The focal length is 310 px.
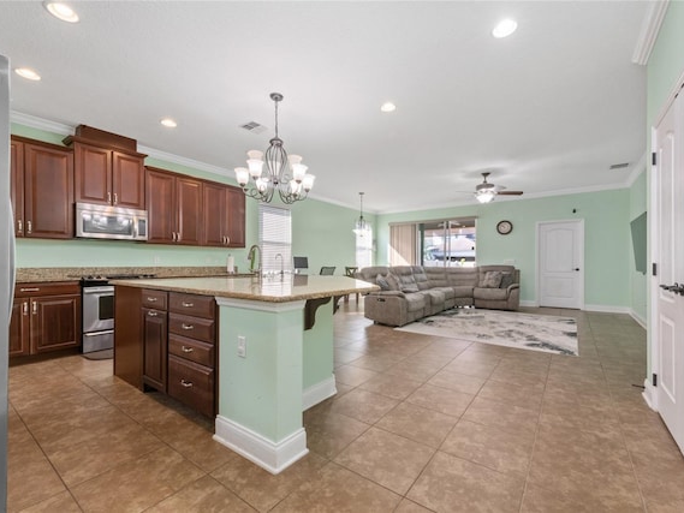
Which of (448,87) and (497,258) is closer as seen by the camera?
(448,87)

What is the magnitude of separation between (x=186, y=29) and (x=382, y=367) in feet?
10.7

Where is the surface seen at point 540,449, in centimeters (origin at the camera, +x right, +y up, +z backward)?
(116, -113, -178)

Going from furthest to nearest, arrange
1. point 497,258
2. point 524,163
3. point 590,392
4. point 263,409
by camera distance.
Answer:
point 497,258 → point 524,163 → point 590,392 → point 263,409

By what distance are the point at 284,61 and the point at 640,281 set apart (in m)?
6.71

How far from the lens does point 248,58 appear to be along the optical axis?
96.5 inches

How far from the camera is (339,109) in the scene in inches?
130

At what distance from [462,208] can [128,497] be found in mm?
8332

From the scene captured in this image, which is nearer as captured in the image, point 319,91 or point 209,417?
point 209,417

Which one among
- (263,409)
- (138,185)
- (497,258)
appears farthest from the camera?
(497,258)

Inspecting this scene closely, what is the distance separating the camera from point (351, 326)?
17.0ft

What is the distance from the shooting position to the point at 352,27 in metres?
2.12

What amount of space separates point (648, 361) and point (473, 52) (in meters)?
2.81

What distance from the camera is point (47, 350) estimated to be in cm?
348

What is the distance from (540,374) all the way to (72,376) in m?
4.46

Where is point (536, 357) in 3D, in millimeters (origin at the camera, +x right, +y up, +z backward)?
(2188, -1130, -3412)

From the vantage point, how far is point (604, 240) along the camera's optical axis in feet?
21.2

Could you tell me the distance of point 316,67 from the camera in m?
2.56

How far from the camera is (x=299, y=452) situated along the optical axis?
5.76 feet

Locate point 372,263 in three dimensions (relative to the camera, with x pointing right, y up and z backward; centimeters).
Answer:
(97, -22, -976)

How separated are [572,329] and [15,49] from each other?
23.1 ft

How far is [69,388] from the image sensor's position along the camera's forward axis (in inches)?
107

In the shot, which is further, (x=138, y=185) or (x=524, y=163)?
(x=524, y=163)
